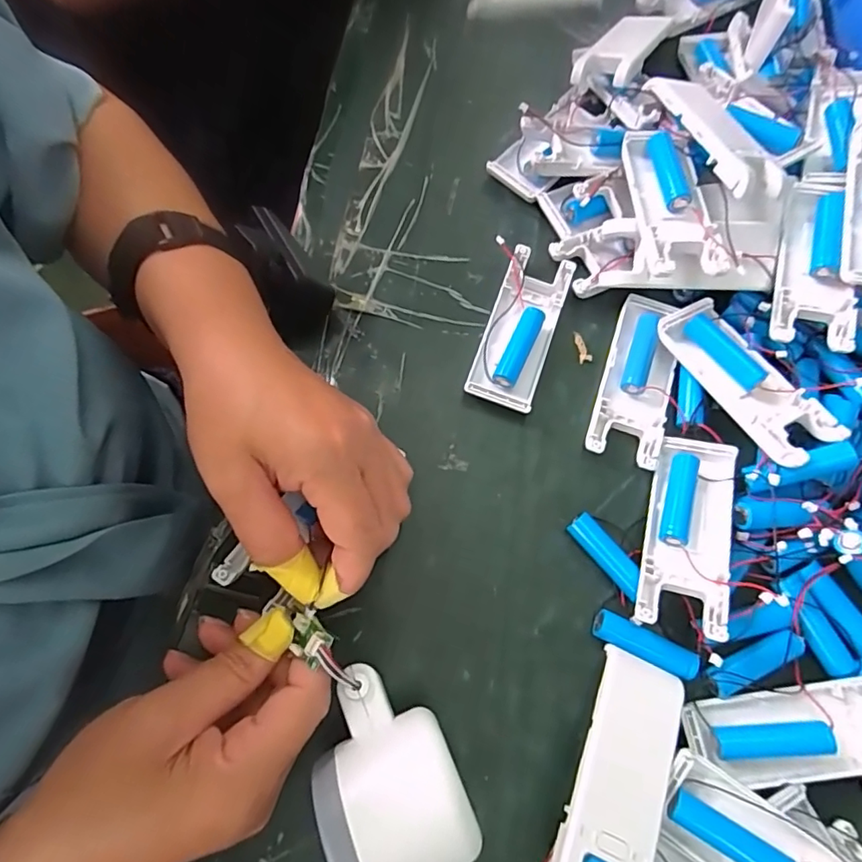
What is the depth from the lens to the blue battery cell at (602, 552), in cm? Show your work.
Edge pixels: (573, 519), (637, 590)
Physical span parallel to the image plane ≈ 5.0 cm
Span in the image = √((637 − 573)² + (590 − 519)²) = 96 px
Focal length ≈ 530 px
Distance = focal length × physical span / span in the image = 530 × 5.0 / 96 = 27.6 cm
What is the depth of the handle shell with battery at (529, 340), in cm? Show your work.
Edge pixels: (530, 248), (478, 398)
Physical span parallel to the image plane ≈ 9.5 cm
Span in the image = √((530 − 478)² + (398 − 248)²) = 159 px
Distance = focal length × physical span / span in the image = 530 × 9.5 / 159 = 31.7 cm
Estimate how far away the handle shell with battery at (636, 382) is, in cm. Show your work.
Edge pixels: (644, 296), (601, 453)
Physical span parallel to the image plane ≈ 9.5 cm
Span in the image = √((644 − 601)² + (453 − 296)²) = 163 px
Distance = focal length × physical span / span in the image = 530 × 9.5 / 163 = 30.9 cm
